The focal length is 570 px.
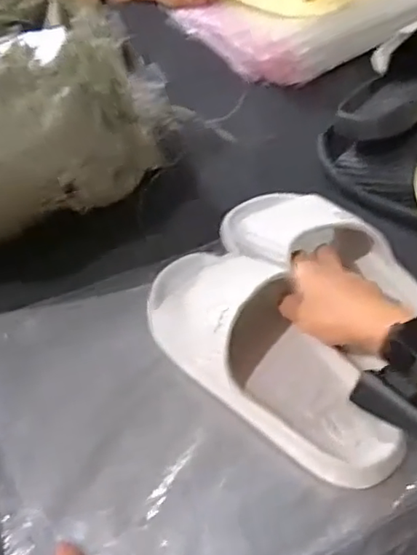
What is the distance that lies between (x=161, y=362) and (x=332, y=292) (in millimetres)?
157

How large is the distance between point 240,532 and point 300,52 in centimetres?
61.7

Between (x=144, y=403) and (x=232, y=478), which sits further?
(x=144, y=403)

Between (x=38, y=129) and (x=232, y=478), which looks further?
(x=38, y=129)

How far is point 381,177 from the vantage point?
0.59m

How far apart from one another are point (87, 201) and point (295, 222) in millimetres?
196

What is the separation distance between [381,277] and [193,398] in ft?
0.67

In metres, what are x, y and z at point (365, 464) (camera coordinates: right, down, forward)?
(0.115, 0.137, 0.391)

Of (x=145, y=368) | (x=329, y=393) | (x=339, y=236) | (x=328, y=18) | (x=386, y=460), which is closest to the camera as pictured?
(x=386, y=460)

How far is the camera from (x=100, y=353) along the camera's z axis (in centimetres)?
49.6

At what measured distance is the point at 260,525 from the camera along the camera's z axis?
0.39 metres

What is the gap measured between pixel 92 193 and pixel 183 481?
0.29 m

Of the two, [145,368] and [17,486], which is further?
[145,368]

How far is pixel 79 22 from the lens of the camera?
2.697 ft

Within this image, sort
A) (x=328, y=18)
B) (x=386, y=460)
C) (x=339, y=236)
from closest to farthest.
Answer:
(x=386, y=460)
(x=339, y=236)
(x=328, y=18)

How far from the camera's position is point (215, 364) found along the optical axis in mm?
443

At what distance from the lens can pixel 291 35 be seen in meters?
0.78

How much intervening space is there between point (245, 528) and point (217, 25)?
2.281 ft

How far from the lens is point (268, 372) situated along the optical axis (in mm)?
442

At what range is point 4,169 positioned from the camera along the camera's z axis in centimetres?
49.0

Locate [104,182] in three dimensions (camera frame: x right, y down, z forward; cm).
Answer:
(-9.5, -8.5, 57.7)

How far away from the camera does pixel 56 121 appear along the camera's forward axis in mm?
526

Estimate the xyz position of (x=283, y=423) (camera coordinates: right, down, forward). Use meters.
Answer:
(0.058, 0.113, 0.420)
